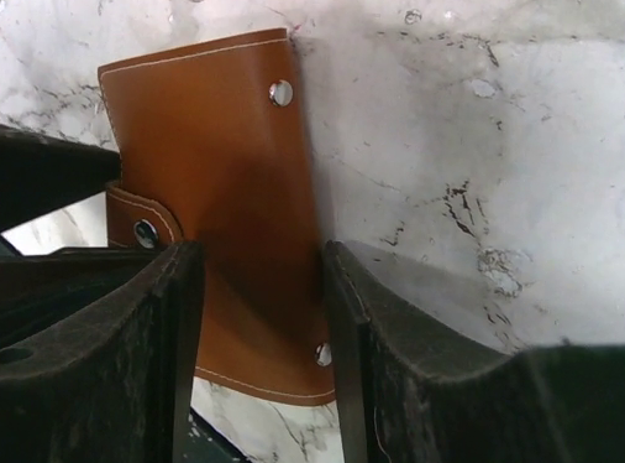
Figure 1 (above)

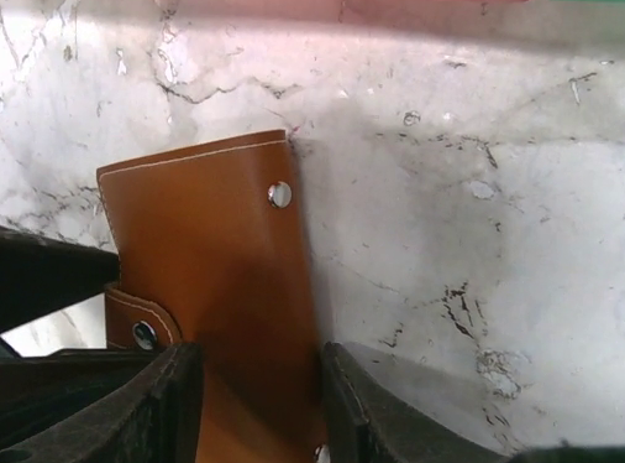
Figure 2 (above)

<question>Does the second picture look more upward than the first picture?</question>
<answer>yes</answer>
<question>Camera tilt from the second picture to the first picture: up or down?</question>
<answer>down</answer>
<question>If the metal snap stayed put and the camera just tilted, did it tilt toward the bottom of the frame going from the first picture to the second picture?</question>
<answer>no</answer>
